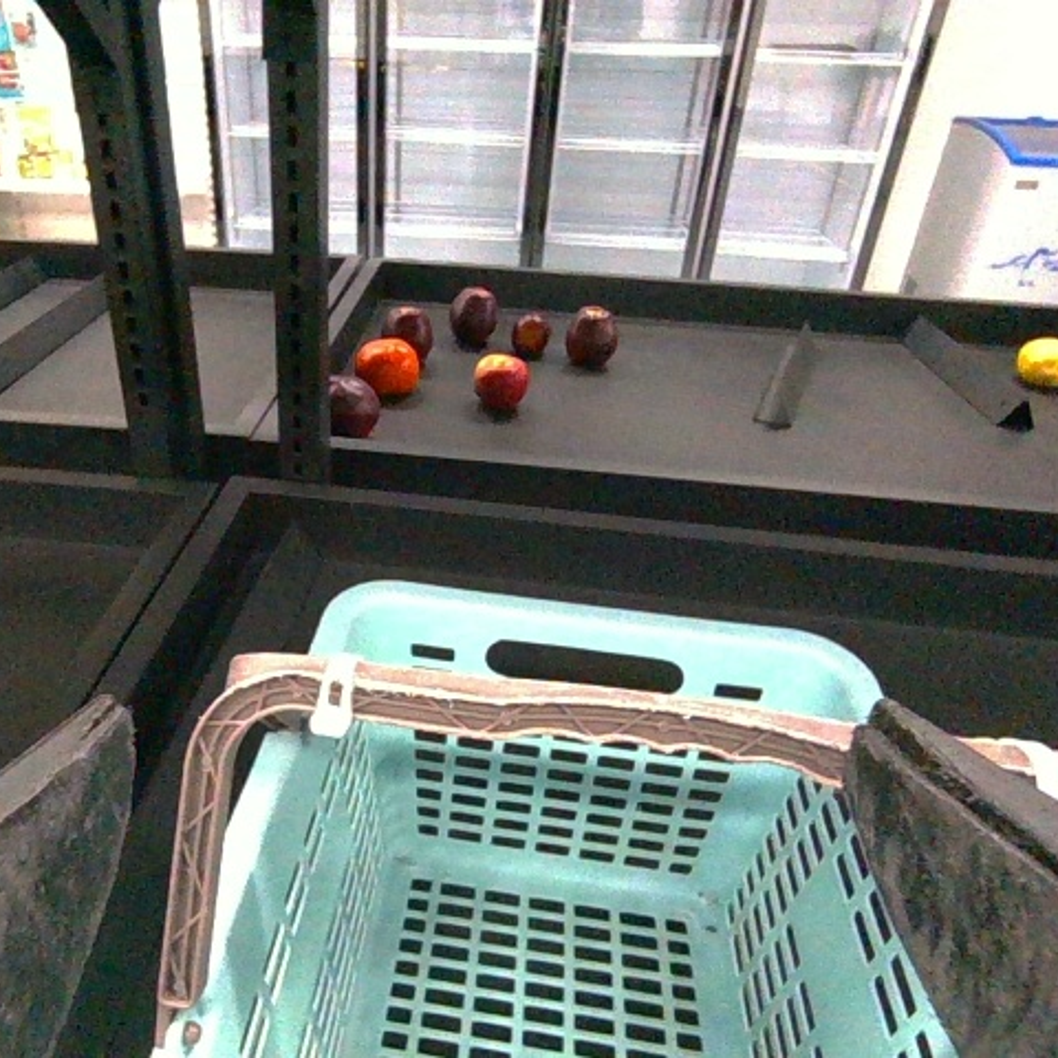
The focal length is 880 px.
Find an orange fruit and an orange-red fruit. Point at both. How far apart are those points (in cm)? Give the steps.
Orange fruit: pixel (386, 362), depth ≈ 122.4 cm
Orange-red fruit: pixel (503, 375), depth ≈ 121.1 cm
Offset in the image plane ≈ 16.2 cm
Depth offset = 122.4 − 121.1 = 1.3 cm
Distance = √(offset in the image plane² + depth offset²) = √(16.2² + 1.3²) = 16.3 cm
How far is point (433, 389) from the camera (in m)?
1.301
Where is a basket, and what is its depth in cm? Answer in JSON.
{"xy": [435, 893], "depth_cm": 54.6}
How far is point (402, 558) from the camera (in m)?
0.859
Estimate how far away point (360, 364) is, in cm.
123.5
